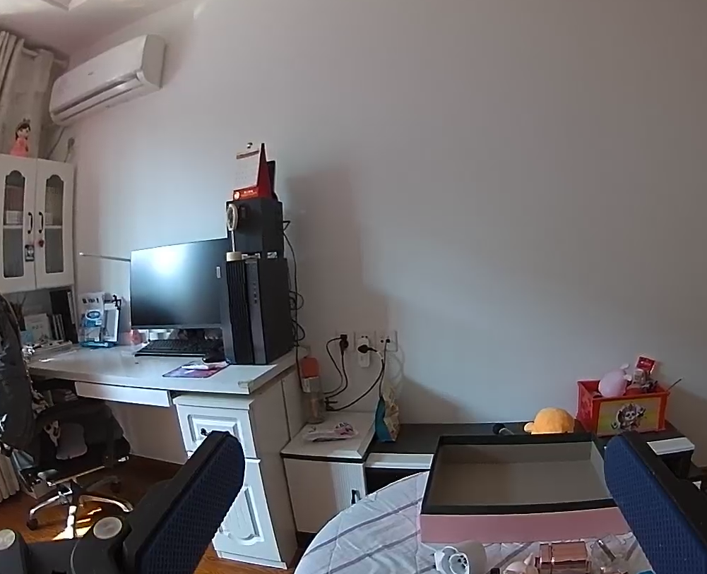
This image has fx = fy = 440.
(1) What's nearer the camera in this picture, the pink box near (516, 526) or the spot at (412, 465)? Reply in plain English.
Solution: The pink box near (516, 526) sits closer.
(2) Quick one: depth of the spot at (73, 154)? Use m. Reply in plain English.
Solution: Around 2.15 metres.
(3) Relative to the camera, is the white desk near (162, 384) nearer than the rose-gold jar near (563, 558)?
Solution: No.
(4) What's the as-the-crow-flies distance from the pink box near (516, 526) to the white desk near (162, 384)? Use m. Reply in plain English.
Solution: My estimate is 1.25 metres.
(5) Measure how far the spot at (195, 157) and the rose-gold jar near (563, 558) are from each other. Use m. Reply in plain English.
Solution: Estimated: 2.05 metres.
(6) Can you tell how far the spot at (394, 145) is from the camera? Use m. Reply in plain English.
Solution: Maybe 1.69 metres.
